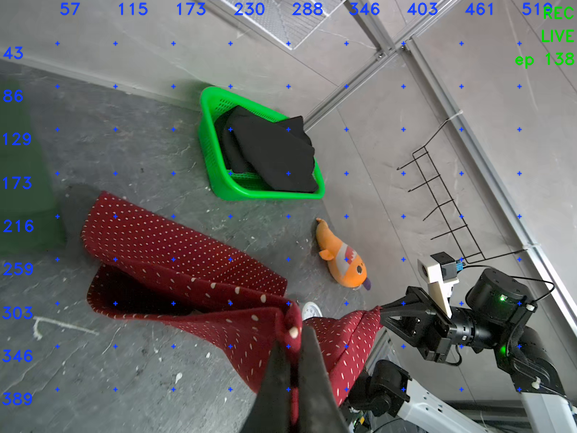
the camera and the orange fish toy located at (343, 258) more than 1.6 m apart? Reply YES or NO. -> NO.
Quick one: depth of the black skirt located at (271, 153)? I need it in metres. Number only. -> 0.586
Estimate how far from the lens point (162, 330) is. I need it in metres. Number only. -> 0.388
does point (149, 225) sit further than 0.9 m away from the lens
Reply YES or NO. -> NO.
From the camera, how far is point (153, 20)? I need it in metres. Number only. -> 0.432
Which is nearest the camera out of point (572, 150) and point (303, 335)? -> point (303, 335)
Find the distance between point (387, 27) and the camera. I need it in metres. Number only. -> 0.659
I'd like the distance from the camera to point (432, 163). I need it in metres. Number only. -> 0.718
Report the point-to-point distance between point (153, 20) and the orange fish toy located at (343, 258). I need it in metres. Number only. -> 0.658
